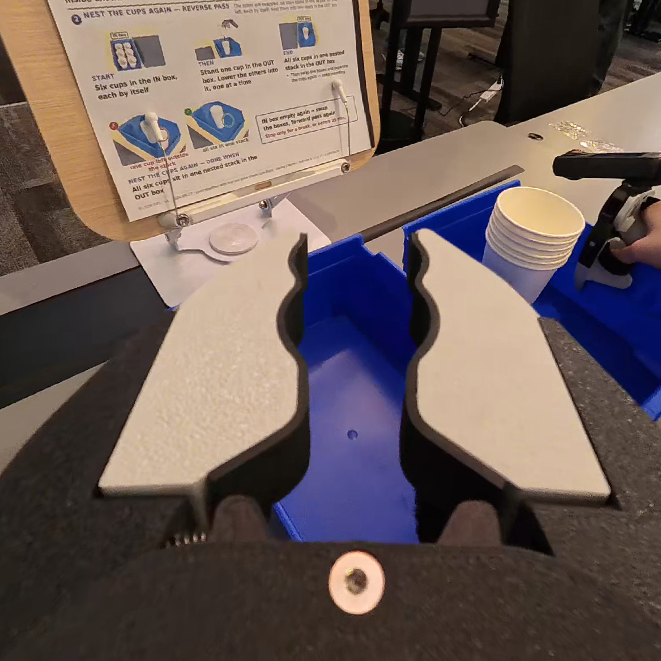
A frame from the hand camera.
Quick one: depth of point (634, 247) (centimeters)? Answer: 43.6 centimeters
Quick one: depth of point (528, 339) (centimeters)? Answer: 8.8 centimeters
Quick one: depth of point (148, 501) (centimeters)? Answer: 6.7 centimeters
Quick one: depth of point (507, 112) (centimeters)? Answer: 121.3 centimeters
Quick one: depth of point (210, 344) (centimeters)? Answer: 8.9 centimeters
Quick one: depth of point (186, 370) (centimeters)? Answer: 8.4 centimeters
